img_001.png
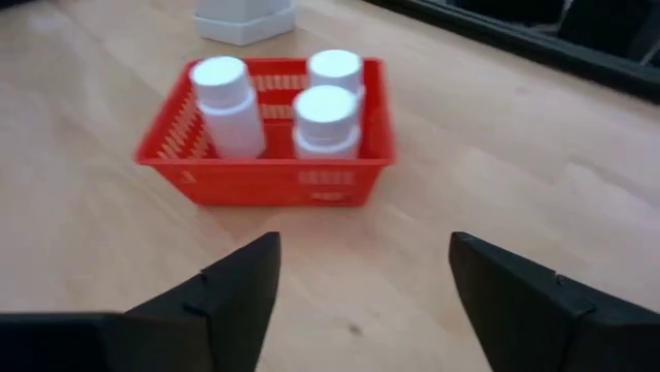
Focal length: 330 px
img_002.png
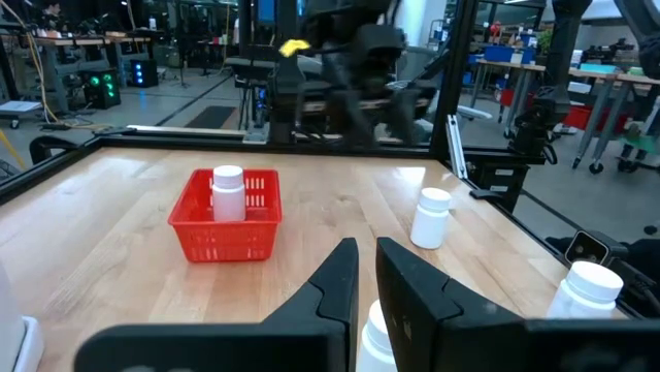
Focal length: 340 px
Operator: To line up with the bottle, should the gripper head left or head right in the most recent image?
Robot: right
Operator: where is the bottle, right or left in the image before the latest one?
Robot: left
